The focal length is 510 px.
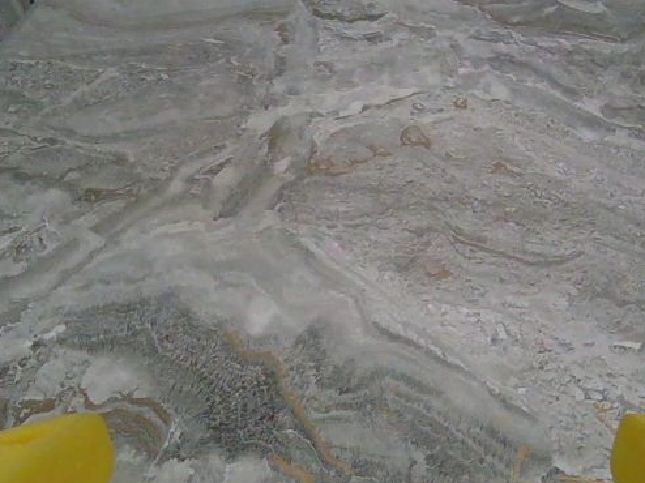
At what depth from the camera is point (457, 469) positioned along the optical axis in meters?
0.143

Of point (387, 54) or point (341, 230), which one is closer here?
point (341, 230)

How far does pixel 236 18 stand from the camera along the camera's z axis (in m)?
0.304

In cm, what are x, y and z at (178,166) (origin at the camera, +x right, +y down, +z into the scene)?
(-6.3, -3.3, 22.8)

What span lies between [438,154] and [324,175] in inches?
2.01

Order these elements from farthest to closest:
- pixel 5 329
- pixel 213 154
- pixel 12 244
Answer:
pixel 213 154 > pixel 12 244 > pixel 5 329

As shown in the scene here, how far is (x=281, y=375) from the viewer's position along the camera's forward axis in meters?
0.165

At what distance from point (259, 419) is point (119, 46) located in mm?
233

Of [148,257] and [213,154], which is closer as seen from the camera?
[148,257]

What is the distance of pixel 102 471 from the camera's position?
0.094 m

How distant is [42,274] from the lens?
0.196 m

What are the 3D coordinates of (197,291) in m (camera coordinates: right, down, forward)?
(-0.045, 0.018, 0.187)

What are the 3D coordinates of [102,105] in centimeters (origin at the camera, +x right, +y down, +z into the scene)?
(-10.9, -6.8, 25.9)

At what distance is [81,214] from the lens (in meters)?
0.213

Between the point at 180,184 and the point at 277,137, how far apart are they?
49mm

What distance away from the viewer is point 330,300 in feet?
0.594

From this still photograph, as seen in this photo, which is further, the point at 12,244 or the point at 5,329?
the point at 12,244

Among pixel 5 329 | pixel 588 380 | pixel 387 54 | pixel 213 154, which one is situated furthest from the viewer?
pixel 387 54

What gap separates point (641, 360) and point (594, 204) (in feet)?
0.222

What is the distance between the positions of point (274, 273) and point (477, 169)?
9.8 centimetres

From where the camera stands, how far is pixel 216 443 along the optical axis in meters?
0.153

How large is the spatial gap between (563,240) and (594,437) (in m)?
0.074

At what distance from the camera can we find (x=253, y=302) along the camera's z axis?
0.183 metres
